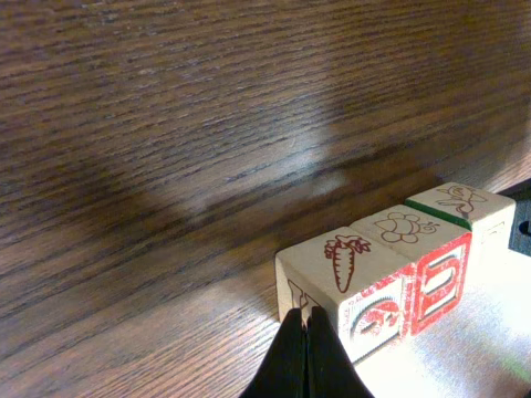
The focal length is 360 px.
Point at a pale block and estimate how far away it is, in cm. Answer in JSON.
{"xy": [427, 239], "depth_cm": 11.8}
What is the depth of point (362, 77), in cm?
11.6
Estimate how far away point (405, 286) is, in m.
0.108
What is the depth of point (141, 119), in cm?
8.1
